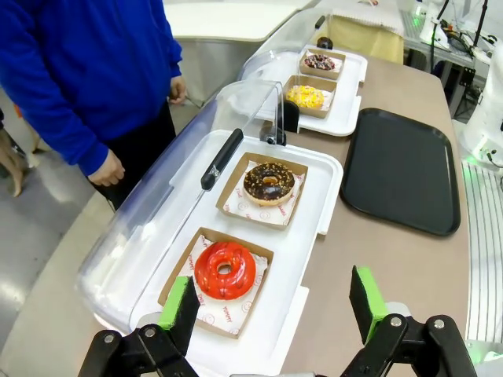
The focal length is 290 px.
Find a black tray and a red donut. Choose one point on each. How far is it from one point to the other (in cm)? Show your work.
Black tray: pixel (401, 181), depth: about 54.4 cm
Red donut: pixel (229, 286), depth: about 38.9 cm
Offset across the image: about 38.0 cm
Depth offset = 54.4 - 38.9 = 15.5 cm
Straight-line distance = sqrt(offset across the image^2 + depth offset^2) = sqrt(38.0^2 + 15.5^2) = 41.0 cm
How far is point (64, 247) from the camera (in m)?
1.449
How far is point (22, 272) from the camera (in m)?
1.369
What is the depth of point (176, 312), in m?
0.107
